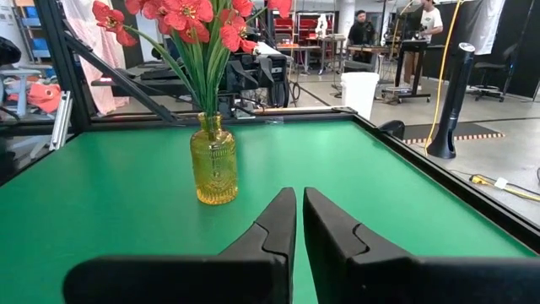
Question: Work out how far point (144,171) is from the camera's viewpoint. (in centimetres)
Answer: 49.8

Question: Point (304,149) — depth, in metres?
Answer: 0.591

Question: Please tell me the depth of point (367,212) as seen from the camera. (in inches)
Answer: 15.1

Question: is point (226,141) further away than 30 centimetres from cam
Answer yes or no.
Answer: Yes

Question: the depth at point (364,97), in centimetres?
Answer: 368.2

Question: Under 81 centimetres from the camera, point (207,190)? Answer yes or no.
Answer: Yes

